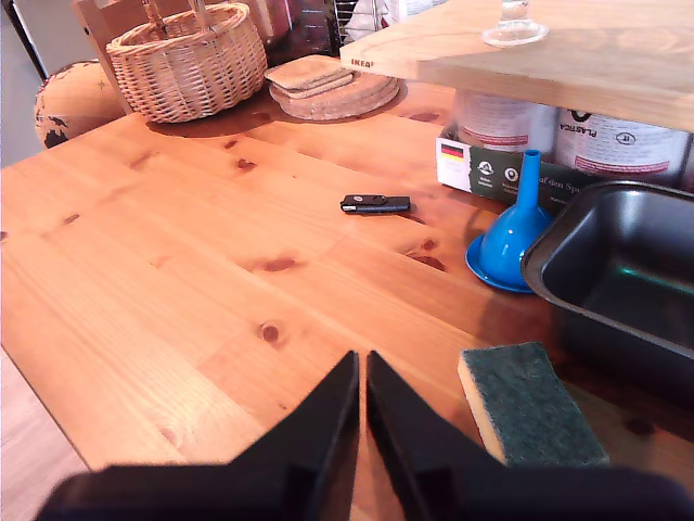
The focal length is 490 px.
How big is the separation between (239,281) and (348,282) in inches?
4.12

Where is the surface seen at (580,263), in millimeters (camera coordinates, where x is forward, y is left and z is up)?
(355, -163, -2)

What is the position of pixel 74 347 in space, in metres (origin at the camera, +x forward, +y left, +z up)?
(0.421, 0.237, -0.074)

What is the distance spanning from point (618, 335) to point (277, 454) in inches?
9.64

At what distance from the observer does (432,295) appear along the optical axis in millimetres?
399

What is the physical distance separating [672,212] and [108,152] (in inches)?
28.74

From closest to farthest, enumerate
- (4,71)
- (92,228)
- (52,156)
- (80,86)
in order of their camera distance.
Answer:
(92,228)
(52,156)
(80,86)
(4,71)

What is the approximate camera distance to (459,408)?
314 millimetres

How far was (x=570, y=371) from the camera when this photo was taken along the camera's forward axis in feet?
1.06

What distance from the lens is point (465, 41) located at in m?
0.44

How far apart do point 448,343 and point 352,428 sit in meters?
0.26

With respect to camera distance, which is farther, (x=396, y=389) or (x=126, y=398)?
(x=126, y=398)

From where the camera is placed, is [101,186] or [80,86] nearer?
[101,186]

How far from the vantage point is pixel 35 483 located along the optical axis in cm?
135.5

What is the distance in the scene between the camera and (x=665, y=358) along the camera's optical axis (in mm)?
258

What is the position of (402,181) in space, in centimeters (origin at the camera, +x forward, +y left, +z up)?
(54.7, -5.5, 8.8)

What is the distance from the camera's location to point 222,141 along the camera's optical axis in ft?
2.34

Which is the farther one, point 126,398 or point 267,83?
point 267,83

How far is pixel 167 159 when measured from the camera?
0.70 metres

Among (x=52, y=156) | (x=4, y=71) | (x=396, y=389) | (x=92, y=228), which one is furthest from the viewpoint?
(x=4, y=71)

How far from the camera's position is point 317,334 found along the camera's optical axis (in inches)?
15.18

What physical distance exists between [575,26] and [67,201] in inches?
24.14

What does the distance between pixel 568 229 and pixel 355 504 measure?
0.23 meters
